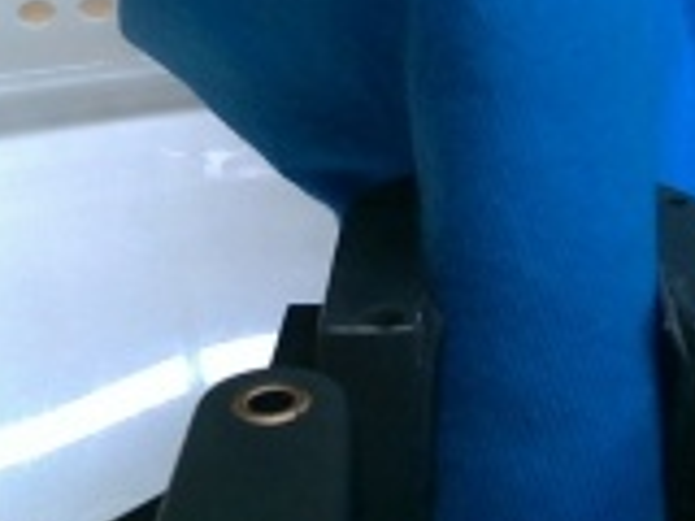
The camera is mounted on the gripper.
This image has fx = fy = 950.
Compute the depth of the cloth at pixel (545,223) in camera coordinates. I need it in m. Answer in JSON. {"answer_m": 0.080}
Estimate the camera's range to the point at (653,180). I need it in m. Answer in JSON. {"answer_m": 0.084}
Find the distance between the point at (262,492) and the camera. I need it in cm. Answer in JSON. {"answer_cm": 6.4}
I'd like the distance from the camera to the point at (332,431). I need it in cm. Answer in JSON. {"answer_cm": 6.9}
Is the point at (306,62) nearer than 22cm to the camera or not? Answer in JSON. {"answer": true}
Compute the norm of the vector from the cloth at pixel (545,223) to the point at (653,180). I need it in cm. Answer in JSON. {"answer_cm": 1.2}
